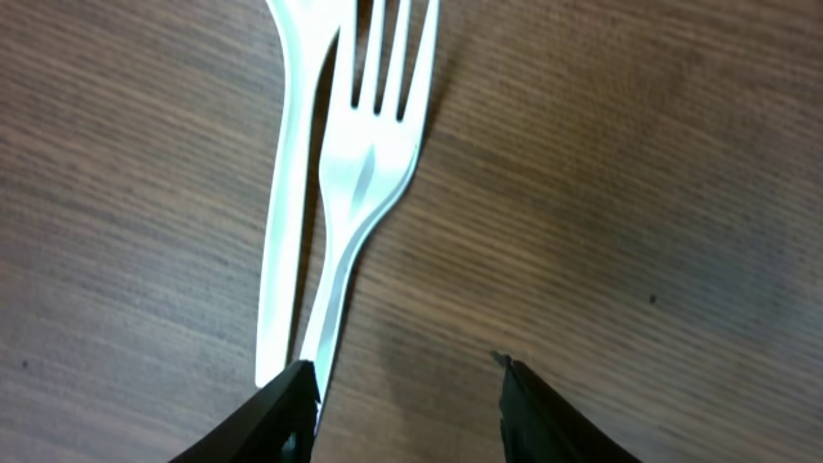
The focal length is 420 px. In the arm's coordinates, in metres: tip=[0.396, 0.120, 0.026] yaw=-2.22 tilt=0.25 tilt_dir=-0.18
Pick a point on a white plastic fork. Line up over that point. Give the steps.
White plastic fork: at (369, 167)
Going straight down, the gripper lands at: (423, 314)
Error right in the image ≈ -0.016 m
Error up in the image ≈ 0.046 m
Image right, in the arm's axes = (cos(yaw), sin(yaw)) = (cos(-2.22), sin(-2.22)) = (-0.605, -0.797)
Image up, in the arm's axes = (-sin(yaw), cos(yaw)) = (0.797, -0.605)
Move = error right × image right + error up × image up = -0.016 × (-0.605, -0.797) + 0.046 × (0.797, -0.605) = (0.046, -0.015) m
Goal = tip + move = (0.396, 0.120) + (0.046, -0.015) = (0.442, 0.105) m
Length of the move = √(0.046² + (-0.015)²) = 0.048 m
Lined up before the move (within 0.02 m)? 0.048 ≥ 0.02, so no
